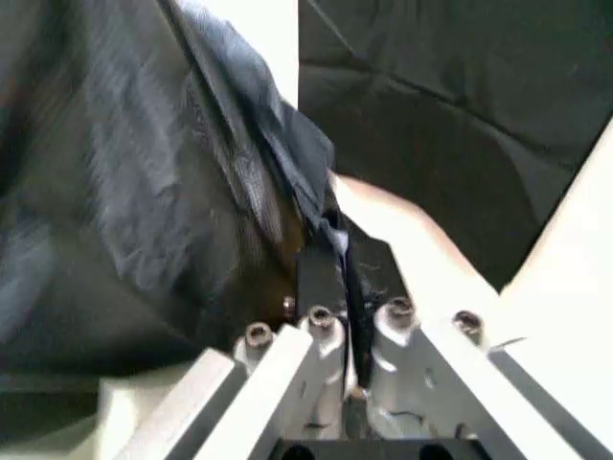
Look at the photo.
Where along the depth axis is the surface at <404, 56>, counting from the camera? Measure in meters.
Roughly 0.316 m
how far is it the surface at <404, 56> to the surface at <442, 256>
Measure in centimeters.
Roughly 21.3 cm
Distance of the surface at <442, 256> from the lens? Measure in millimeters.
Roughly 426 mm
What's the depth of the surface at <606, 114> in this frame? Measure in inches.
Roughly 9.0 in
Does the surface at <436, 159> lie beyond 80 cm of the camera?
No
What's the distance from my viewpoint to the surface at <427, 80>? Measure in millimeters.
Roughly 312 mm
